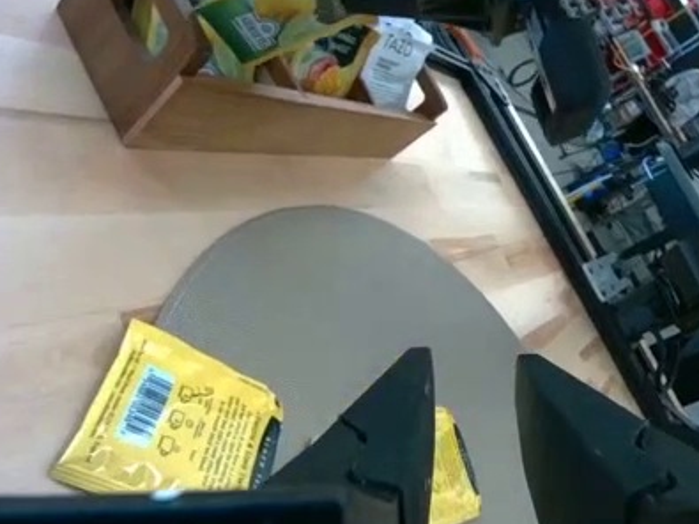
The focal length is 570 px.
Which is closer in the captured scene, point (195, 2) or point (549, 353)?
point (195, 2)

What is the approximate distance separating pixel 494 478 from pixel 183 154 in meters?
0.264

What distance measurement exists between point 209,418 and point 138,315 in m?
0.050

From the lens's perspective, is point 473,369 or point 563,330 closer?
point 473,369

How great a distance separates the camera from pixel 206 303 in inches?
10.55

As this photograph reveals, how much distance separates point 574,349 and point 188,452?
448 millimetres

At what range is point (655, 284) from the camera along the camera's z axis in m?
0.619

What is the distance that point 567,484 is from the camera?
75 millimetres

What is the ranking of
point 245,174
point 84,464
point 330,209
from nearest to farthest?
point 84,464
point 245,174
point 330,209

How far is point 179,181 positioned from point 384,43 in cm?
16.0

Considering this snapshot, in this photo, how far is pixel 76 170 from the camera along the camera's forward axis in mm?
257

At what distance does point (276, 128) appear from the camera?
0.334 meters

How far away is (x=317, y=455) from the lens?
0.067 metres

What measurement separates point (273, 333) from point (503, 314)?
10.14 inches

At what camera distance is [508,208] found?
0.624 meters

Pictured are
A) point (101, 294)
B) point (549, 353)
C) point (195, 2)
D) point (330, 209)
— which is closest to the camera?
point (101, 294)

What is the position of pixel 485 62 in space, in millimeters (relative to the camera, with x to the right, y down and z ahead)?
(183, -266, 753)

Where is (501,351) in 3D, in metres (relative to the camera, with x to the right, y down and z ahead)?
(0.121, 0.071, 0.442)

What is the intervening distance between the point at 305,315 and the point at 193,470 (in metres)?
0.109

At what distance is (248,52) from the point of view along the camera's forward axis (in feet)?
0.930

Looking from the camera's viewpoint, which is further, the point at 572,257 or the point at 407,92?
the point at 572,257

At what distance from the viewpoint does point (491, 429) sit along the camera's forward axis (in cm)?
37.6

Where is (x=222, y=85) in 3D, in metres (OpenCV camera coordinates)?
(-0.057, -0.080, 0.273)
